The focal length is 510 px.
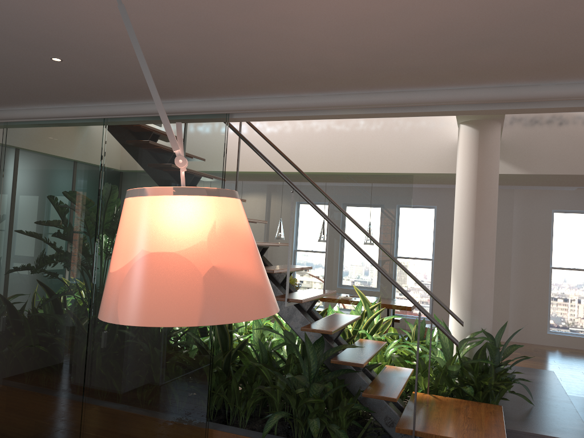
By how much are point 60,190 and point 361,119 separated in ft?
9.72

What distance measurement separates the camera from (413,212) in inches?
382

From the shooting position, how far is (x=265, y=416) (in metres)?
3.43

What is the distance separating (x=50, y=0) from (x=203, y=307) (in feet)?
4.95

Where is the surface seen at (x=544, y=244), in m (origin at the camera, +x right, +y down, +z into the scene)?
(4.37, 0.44, 8.76)

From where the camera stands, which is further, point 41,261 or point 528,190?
point 528,190

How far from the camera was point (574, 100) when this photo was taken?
2.45 m

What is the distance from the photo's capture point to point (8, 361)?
11.6ft

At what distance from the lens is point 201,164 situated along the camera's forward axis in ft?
10.2

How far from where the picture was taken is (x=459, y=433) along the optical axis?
2797mm

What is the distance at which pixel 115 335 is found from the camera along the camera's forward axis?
324cm

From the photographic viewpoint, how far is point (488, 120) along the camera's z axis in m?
3.96

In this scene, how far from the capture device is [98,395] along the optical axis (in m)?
3.26

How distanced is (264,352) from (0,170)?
233cm

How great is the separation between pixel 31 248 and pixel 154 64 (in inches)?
73.4

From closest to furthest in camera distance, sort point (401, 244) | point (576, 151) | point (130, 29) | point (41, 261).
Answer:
1. point (130, 29)
2. point (41, 261)
3. point (576, 151)
4. point (401, 244)

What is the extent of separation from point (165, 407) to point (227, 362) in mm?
504

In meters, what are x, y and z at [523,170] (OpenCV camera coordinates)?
(2.10, -0.44, 4.59)

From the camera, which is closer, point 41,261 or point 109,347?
point 109,347

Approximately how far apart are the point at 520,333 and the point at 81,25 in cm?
878

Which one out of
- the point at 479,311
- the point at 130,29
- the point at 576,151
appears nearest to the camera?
the point at 130,29

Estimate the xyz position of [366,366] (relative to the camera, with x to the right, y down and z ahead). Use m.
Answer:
(0.49, 0.98, 3.35)

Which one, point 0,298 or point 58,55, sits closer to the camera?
point 58,55
